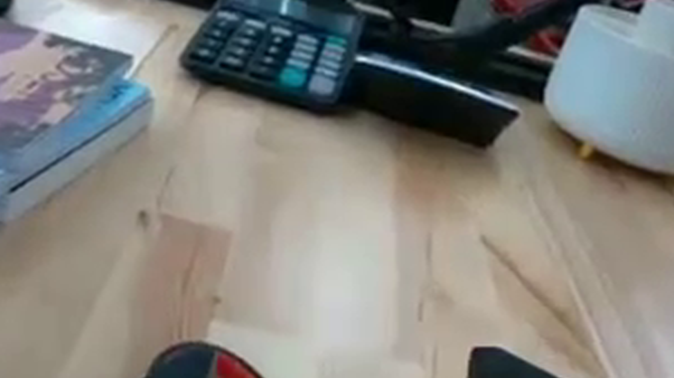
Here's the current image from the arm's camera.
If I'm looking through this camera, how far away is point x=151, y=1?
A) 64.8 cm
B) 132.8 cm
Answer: A
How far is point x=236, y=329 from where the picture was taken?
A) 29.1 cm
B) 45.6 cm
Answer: A
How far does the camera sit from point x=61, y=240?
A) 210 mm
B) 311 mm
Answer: B
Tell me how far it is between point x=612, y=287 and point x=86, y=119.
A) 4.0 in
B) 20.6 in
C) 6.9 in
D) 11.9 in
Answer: D
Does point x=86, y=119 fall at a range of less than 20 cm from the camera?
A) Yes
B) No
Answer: B
